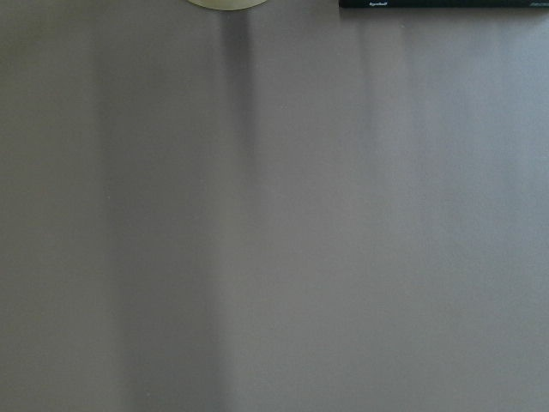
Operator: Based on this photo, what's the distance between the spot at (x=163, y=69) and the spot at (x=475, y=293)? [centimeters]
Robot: 34.2
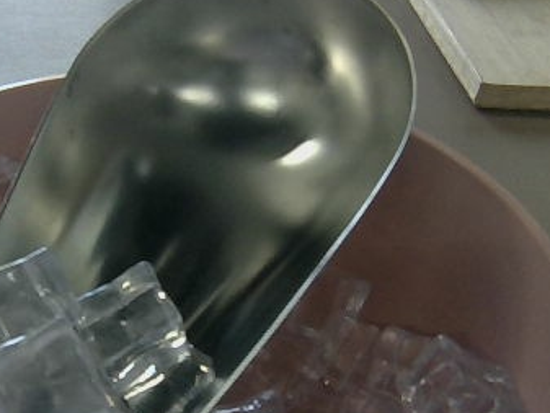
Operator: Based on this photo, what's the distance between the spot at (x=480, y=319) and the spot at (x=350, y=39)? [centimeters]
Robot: 8.8
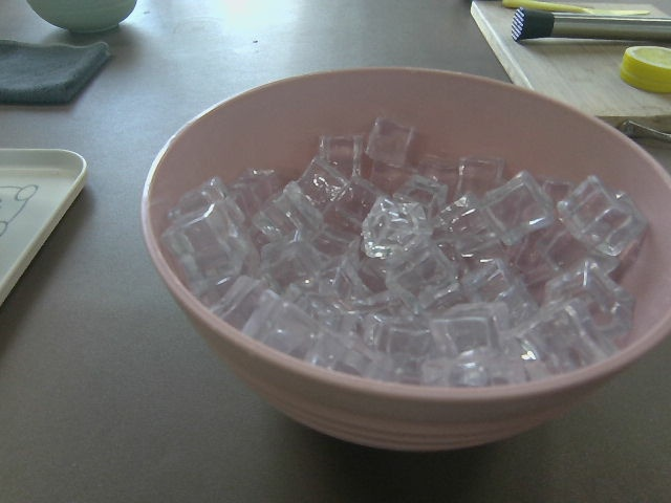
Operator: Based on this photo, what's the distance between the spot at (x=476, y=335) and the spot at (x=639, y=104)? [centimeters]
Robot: 36.2
